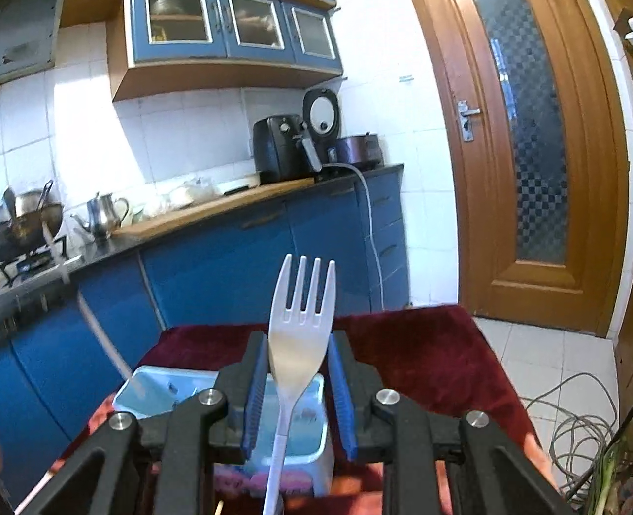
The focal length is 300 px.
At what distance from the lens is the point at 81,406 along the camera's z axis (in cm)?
48.3

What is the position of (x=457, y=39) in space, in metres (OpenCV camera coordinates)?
(0.634, -0.946, 0.955)

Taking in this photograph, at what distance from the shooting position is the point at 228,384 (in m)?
0.083

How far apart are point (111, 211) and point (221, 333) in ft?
2.273

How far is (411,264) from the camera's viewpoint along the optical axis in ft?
5.185

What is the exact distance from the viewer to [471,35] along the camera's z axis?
907 millimetres

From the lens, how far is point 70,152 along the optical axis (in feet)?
2.557

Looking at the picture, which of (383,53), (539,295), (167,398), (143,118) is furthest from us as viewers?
(383,53)

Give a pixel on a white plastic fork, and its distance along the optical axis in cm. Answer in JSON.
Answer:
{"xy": [301, 315], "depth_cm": 13.0}

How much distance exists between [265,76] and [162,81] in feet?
1.628

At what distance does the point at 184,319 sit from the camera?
2.293 feet

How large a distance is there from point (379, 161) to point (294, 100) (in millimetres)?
609

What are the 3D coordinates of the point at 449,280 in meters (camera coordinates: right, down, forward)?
(0.693, 0.118, 1.462)

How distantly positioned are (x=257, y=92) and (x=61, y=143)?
0.973 metres

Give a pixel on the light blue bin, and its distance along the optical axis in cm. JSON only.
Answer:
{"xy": [309, 419], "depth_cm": 24.3}

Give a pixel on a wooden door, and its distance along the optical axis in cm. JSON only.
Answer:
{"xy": [521, 118], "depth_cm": 94.2}

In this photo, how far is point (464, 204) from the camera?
125.2 centimetres

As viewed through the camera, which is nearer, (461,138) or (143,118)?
(143,118)

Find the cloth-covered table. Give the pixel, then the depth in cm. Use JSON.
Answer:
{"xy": [418, 350], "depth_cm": 39.3}

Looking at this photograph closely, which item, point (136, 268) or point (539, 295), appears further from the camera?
point (539, 295)

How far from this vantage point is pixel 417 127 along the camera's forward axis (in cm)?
128.9
